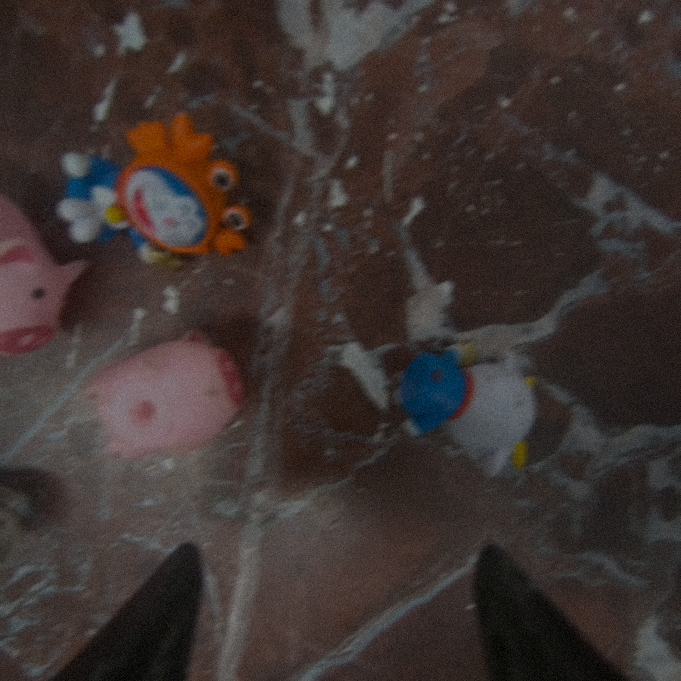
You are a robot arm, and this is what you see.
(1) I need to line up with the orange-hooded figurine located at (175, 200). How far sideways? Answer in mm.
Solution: Left 42 mm
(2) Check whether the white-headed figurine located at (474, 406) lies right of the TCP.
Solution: Yes
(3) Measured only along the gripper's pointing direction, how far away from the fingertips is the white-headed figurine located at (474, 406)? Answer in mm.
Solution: Roughly 40 mm
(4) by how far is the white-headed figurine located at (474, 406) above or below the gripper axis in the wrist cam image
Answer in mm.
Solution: Up 14 mm
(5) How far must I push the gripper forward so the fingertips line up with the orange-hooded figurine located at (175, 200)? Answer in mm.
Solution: Roughly 49 mm
